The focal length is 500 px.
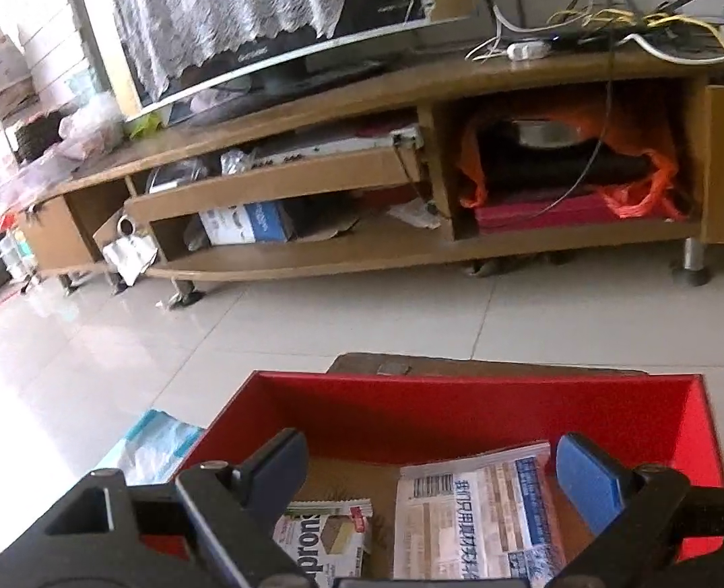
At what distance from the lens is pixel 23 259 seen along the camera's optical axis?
1870 mm

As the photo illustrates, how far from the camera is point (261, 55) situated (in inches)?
36.64

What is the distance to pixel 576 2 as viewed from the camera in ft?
2.594

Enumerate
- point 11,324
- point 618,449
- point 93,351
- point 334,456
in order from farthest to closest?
point 11,324, point 93,351, point 334,456, point 618,449

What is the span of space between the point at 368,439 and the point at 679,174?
0.682 meters

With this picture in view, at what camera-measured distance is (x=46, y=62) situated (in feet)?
4.567

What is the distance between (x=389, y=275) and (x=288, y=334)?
233mm

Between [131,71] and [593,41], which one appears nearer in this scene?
[593,41]

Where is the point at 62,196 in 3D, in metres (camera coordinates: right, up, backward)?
(-0.872, 0.288, -1.248)

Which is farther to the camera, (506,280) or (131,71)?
(131,71)

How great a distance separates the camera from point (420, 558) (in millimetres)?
228

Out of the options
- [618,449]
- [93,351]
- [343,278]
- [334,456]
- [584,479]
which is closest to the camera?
[584,479]

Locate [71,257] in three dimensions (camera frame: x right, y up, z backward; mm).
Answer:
(-919, 124, -1385)

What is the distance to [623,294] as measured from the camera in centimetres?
75.5

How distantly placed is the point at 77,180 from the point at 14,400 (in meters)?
0.638

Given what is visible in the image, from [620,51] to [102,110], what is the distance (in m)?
1.286

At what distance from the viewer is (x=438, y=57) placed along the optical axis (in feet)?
2.815

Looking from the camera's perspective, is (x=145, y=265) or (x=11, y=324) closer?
(x=145, y=265)

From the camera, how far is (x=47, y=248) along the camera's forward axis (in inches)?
56.18

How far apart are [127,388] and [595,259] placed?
3.230 ft

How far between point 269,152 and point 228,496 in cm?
82.8

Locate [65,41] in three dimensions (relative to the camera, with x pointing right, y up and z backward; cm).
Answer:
(-101.5, 84.1, -130.4)

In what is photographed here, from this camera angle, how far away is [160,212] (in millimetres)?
999
